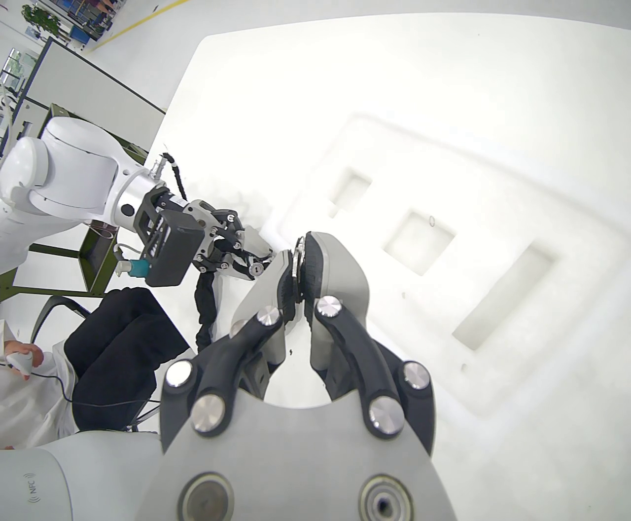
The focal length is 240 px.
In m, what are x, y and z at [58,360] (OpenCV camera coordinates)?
(-0.767, 0.326, 0.688)

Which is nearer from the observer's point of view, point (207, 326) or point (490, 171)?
point (490, 171)

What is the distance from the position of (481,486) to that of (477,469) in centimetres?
1.5

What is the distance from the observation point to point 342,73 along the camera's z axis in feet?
1.086

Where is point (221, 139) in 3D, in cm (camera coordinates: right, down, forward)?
(-16.6, -22.8, 45.7)

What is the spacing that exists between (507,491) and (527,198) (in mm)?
256

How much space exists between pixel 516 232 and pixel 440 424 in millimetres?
192

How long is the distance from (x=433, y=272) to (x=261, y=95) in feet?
1.362

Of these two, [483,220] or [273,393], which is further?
[273,393]

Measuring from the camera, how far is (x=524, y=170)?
0.198 m

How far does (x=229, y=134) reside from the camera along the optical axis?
445 mm

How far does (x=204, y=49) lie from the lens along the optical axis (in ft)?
1.806

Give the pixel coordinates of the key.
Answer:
(297, 269)

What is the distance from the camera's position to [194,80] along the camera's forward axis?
545 millimetres

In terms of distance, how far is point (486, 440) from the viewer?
0.630 ft

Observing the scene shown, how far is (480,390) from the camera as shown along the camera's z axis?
0.199 meters

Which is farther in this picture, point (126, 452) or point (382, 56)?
point (126, 452)

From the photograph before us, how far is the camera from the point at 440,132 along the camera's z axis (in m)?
0.243
